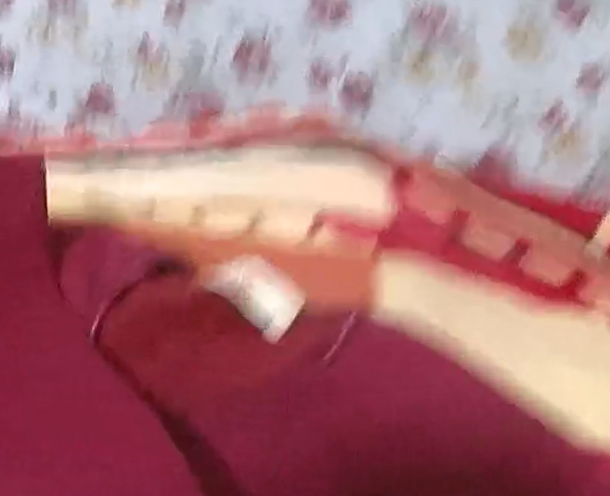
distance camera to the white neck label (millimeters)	233
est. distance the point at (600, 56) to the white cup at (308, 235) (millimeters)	no white cup visible
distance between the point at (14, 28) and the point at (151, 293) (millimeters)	288
